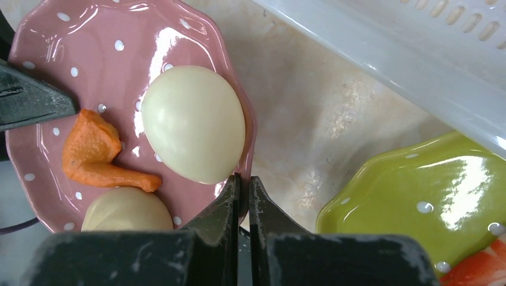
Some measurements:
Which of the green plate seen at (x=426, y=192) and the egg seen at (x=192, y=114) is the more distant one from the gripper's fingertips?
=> The green plate
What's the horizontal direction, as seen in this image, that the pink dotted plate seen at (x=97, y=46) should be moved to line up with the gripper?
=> Right
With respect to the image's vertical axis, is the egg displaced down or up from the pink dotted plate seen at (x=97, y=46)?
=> Down
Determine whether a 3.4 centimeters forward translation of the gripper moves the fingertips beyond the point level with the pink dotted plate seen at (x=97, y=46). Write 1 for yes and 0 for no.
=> 0
